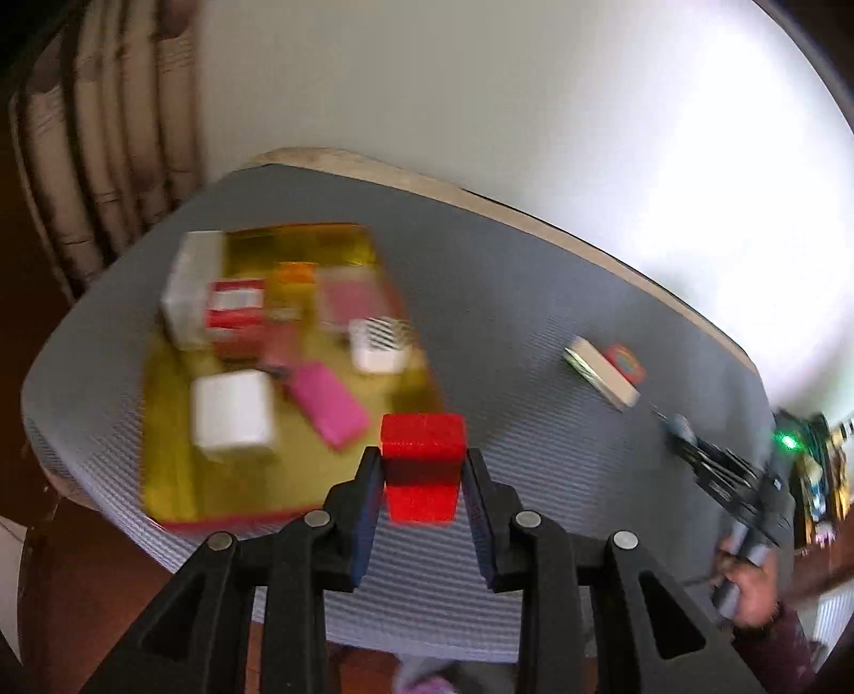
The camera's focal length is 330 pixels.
The true width of the pink block located at <318, 394> is 0.032 metres.
Of the gold tray located at <194, 493> and the red box located at <235, 302>, the camera is farther from the red box.
